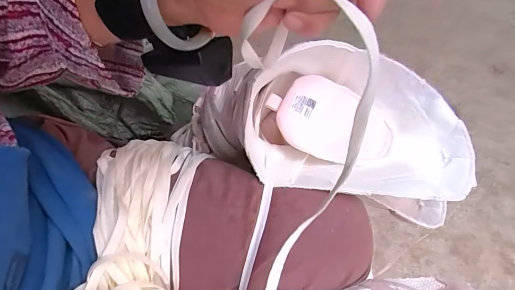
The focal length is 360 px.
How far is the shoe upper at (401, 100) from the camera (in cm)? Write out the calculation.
Opposite edges: (251, 94), (455, 116)
Physical size ≈ 19.8 cm
Size in the image = √((455 − 251)² + (116 − 94)²) = 205 px
Distance = focal length × physical size / size in the image = 360 × 19.8 / 205 = 34.8 cm
